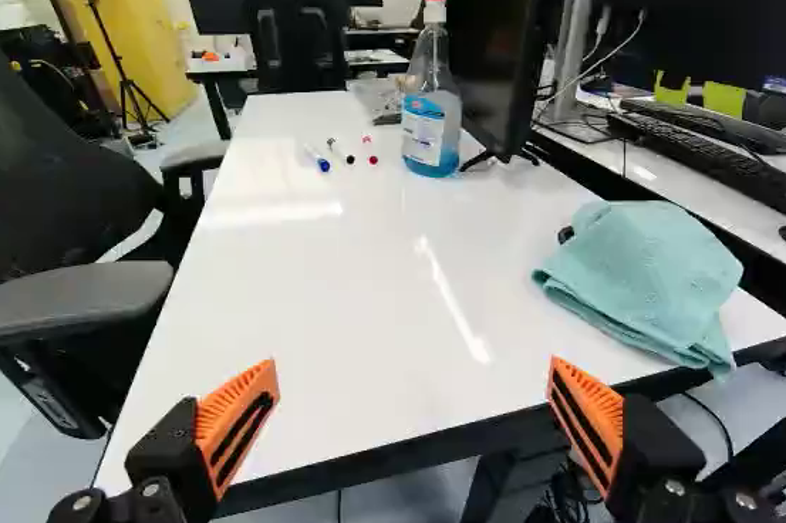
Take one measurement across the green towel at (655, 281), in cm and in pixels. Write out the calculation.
Actual size ≈ 13.7 cm
Edges: (620, 340), (694, 219)
Apparent size = √((694 − 620)² + (340 − 219)²) = 142 px
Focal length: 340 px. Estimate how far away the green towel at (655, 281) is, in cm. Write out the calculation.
Distance = focal length × actual size / apparent size = 340 × 13.7 / 142 = 32.8 cm
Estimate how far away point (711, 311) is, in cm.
28.2
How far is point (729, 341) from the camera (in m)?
0.305
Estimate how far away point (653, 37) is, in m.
0.628
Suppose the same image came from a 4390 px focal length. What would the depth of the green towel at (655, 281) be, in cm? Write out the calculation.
Distance = focal length × actual size / apparent size = 4390 × 13.7 / 142 = 423.5 cm
